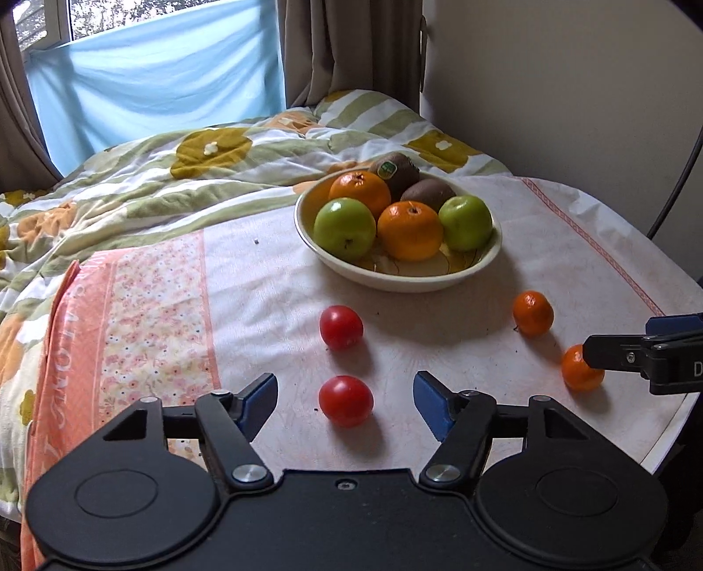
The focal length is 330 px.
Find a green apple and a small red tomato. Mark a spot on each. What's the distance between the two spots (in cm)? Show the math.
Green apple: at (345, 226), depth ≈ 25.7 cm
Small red tomato: at (345, 397), depth ≈ 18.8 cm
Difference across the image ≈ 11.7 cm
Depth difference = 25.7 − 18.8 = 6.9 cm
Distance = √(difference across the image² + depth difference²) = √(11.7² + 6.9²) = 13.6 cm
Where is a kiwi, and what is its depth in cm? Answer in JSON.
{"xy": [396, 169], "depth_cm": 32.2}
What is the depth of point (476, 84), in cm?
95.0
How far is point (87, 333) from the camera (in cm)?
23.7
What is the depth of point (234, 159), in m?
0.779
